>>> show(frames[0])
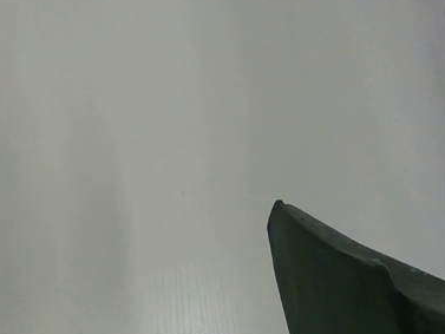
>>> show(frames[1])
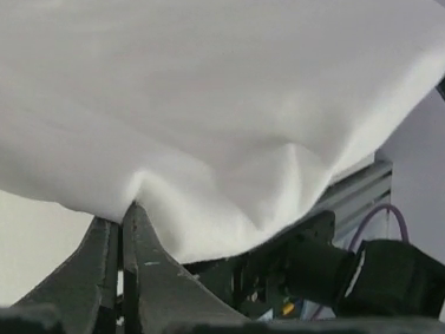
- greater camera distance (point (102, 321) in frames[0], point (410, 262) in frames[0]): point (410, 262) in frames[0]
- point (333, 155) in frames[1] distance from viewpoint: 19.9 centimetres
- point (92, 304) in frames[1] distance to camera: 7.7 centimetres
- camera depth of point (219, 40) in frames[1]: 23.1 centimetres
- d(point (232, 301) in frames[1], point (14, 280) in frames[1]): 25.3 centimetres
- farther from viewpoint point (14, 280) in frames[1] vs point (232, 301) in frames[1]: point (232, 301) in frames[1]
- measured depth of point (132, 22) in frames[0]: 37.6 centimetres
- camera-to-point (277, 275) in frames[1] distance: 54.1 centimetres
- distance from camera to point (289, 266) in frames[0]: 13.8 centimetres
